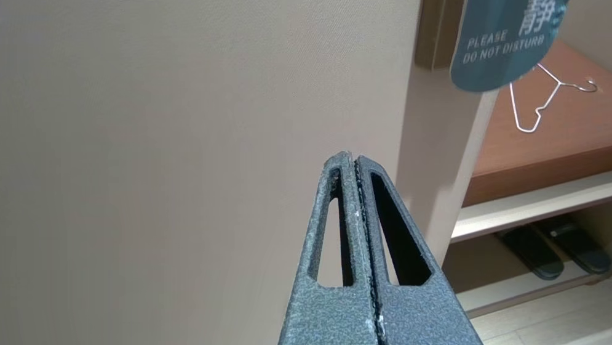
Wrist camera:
Q: How much distance separates the camera from the surface at <202, 194>?
A: 35.5 centimetres
Q: How much distance separates the camera from the surface at <510, 159>?
A: 73.8 centimetres
Q: How much distance separates the camera from the surface at <63, 201>?
A: 31.4 centimetres
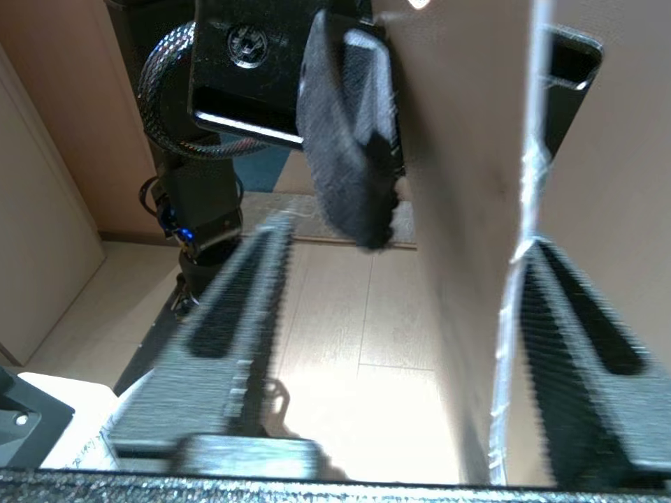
Q: How much distance separates the camera from the surface at <422, 343>?
A: 117.7 centimetres
Q: How much distance separates the camera from the surface at <6, 138>?
A: 116.4 centimetres
Q: How much distance separates the camera from the surface at <22, 362>?
A: 125.2 centimetres
